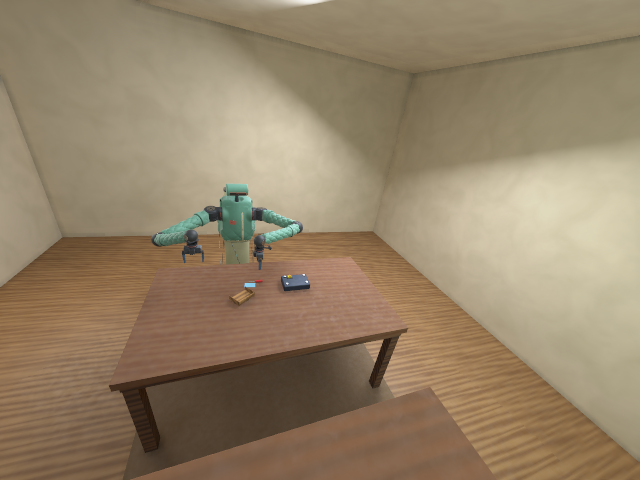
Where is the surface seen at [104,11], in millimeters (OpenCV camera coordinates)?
(-2350, -2492, 2622)

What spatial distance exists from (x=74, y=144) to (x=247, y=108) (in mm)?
2216

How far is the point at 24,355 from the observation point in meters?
1.944

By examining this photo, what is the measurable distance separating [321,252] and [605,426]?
3.449 metres

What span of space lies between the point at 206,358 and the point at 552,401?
9.957 ft

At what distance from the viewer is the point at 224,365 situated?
4.404 ft

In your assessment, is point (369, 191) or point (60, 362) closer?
point (60, 362)

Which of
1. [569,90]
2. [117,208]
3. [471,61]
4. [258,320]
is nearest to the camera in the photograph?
[258,320]

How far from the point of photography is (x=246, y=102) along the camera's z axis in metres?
3.426

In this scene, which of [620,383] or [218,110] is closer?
[620,383]

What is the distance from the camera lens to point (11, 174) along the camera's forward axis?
8.830 ft

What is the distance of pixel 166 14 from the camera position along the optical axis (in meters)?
2.780

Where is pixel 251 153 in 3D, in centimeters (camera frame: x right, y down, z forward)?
(-107.0, -135.2, 375.8)

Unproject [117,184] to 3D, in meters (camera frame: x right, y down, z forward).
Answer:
(-2.853, -0.782, 3.388)

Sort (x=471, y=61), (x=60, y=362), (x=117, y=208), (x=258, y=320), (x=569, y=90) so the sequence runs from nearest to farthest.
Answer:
(x=258, y=320) → (x=60, y=362) → (x=569, y=90) → (x=471, y=61) → (x=117, y=208)

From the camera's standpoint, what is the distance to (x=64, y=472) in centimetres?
139.5

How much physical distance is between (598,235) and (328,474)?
2874mm

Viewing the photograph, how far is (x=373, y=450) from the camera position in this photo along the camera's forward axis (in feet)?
1.564

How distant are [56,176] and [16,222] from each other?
74.6 cm

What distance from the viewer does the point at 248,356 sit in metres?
1.391

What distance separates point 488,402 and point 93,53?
5445 mm

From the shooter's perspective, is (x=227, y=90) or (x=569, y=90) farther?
(x=227, y=90)

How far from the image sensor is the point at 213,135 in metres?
3.484
